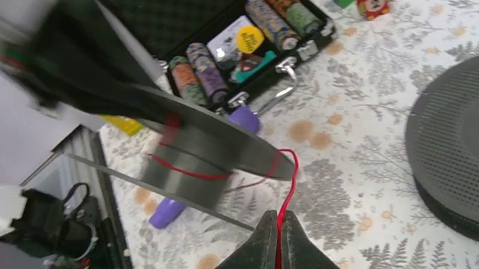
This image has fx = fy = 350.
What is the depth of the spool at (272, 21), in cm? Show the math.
Physical span ≈ 3.8 cm
Endpoints: (263, 31), (279, 16)
Span in pixels = √((279 − 263)² + (31 − 16)²) = 22 px
Distance = focal length × physical span ÷ span in pixels = 350 × 3.8 ÷ 22 = 60.5 cm
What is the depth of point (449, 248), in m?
0.37
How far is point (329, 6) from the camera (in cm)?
62.6
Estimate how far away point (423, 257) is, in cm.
37.6
